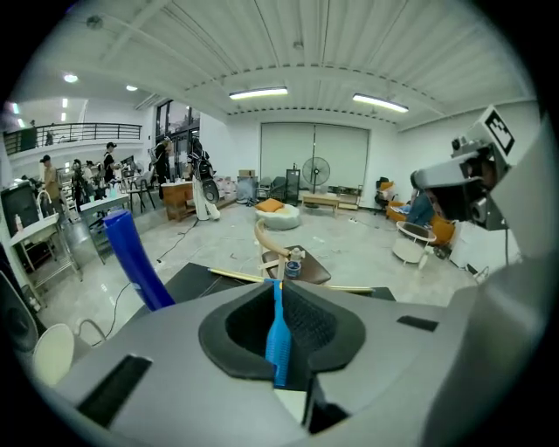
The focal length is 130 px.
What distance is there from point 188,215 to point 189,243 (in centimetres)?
132.7

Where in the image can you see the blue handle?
(277, 337)

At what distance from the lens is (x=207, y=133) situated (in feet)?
12.863

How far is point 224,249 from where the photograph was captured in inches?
64.42

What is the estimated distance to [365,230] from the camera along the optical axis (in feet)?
7.689

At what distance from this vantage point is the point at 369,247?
1739mm

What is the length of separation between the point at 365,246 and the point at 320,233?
2.485 feet

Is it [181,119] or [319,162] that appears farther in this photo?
[181,119]

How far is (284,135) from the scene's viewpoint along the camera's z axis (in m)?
3.786

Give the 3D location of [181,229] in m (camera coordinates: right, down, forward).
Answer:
(-1.724, 0.180, 2.045)

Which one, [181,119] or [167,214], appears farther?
[181,119]

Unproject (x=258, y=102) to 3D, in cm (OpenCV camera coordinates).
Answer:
(-50.7, -319.1, 286.9)

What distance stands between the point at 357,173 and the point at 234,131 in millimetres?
4277

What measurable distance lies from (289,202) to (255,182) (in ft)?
4.059

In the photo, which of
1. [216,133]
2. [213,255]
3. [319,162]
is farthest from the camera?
[216,133]

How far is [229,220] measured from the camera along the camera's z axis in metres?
2.535

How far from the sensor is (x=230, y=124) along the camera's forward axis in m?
3.739

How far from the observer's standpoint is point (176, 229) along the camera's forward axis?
6.675ft
